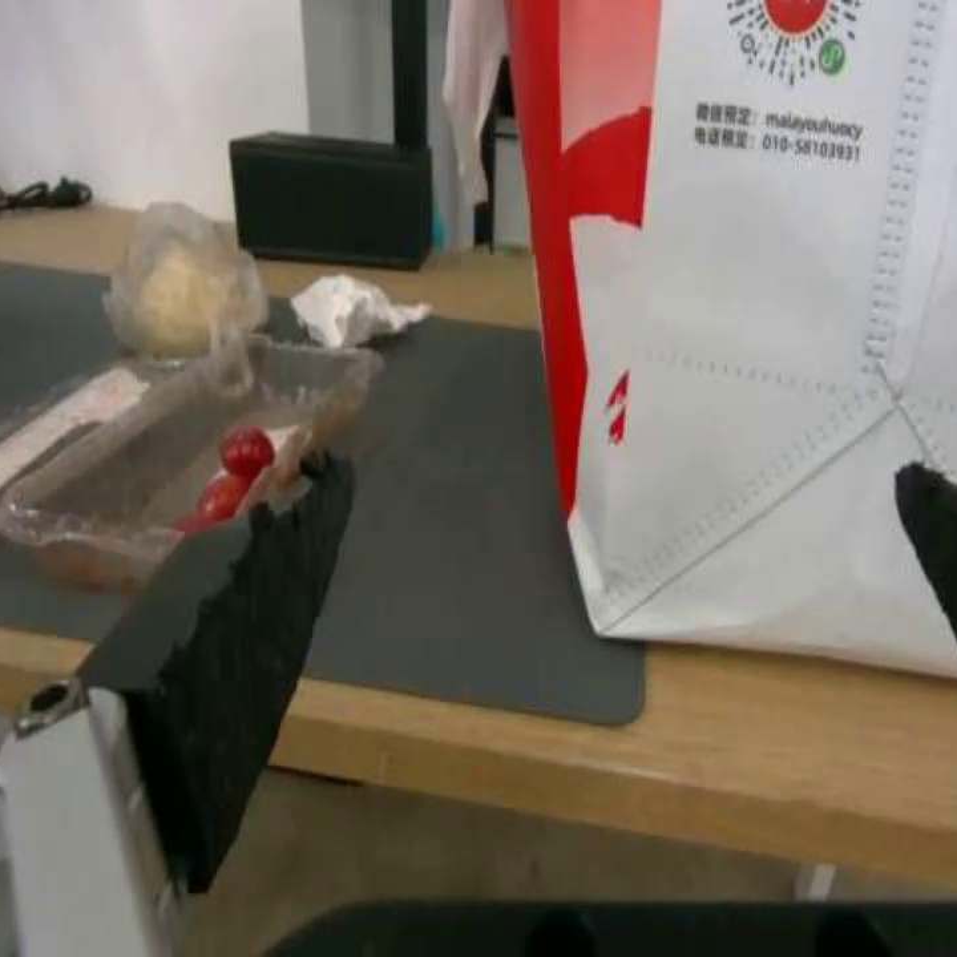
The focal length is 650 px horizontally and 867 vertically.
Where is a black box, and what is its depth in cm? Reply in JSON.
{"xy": [317, 197], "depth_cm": 71.2}
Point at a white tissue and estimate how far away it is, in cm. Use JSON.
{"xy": [343, 310], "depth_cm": 50.2}
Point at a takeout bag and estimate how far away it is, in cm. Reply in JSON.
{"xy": [853, 241], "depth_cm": 22.2}
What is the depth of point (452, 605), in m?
0.30
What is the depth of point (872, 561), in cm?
25.9
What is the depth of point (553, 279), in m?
0.28
